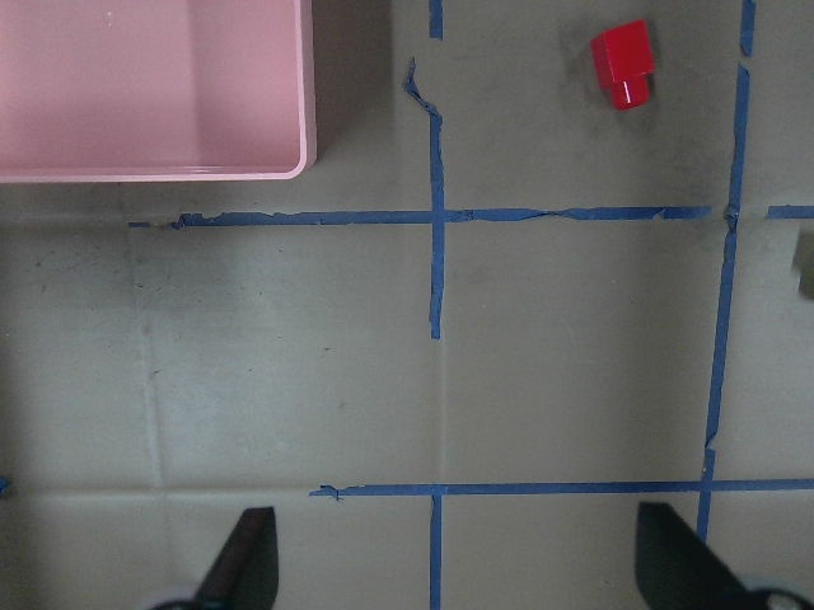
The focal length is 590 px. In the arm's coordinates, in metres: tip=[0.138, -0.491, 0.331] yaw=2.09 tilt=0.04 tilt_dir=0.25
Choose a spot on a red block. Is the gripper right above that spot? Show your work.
Red block: pixel (623, 56)
Where the gripper would land: (429, 321)
Offset right in the picture ≈ 0.142 m
Offset up in the picture ≈ 0.199 m
Picture right, in the arm's axes = (cos(yaw), sin(yaw)) = (cos(2.09), sin(2.09)) = (-0.496, 0.868)
Picture up, in the arm's axes = (-sin(yaw), cos(yaw)) = (-0.868, -0.496)
Move = offset right × picture right + offset up × picture up = 0.142 × (-0.496, 0.868) + 0.199 × (-0.868, -0.496) = (-0.243, 0.025) m
New position = tip + move = (0.138, -0.491) + (-0.243, 0.025) = (-0.105, -0.466) m
Distance to move = √((-0.243)² + 0.025²) = 0.244 m
Lined up (within 0.02 m)? 0.244 ≥ 0.02, so no
